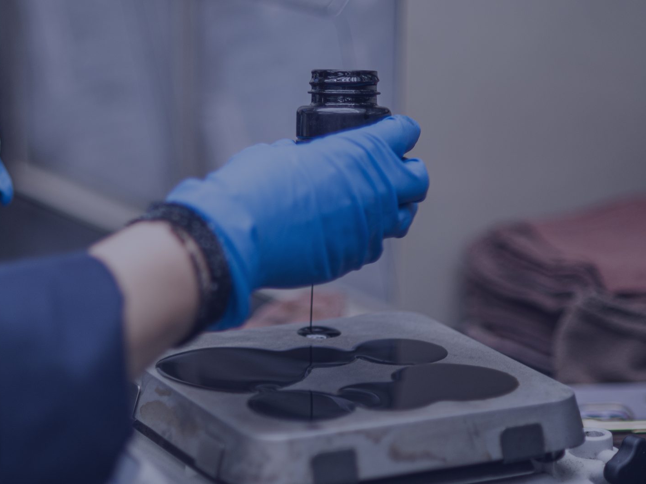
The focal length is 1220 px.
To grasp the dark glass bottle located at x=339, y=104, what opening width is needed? About 5.0 cm across.
